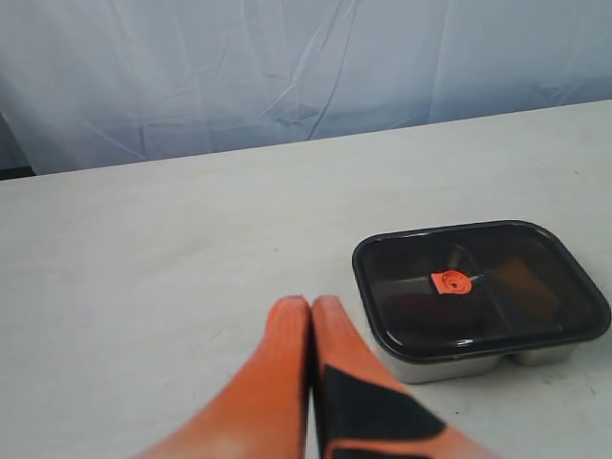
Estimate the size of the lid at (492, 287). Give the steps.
Actual size ≈ 22.2 cm
Opposite edges: (364, 303), (587, 276)
Size in the image = √((587 - 364)² + (303 - 276)²) = 225 px
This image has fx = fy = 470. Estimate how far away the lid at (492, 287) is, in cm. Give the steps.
Distance = focal length · actual size / size in the image = 470 · 22.2 / 225 = 46.4 cm
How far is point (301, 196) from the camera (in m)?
0.669
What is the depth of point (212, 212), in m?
0.648
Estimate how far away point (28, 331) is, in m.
0.513
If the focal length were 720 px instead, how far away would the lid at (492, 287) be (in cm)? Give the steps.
Distance = focal length · actual size / size in the image = 720 · 22.2 / 225 = 71.0 cm
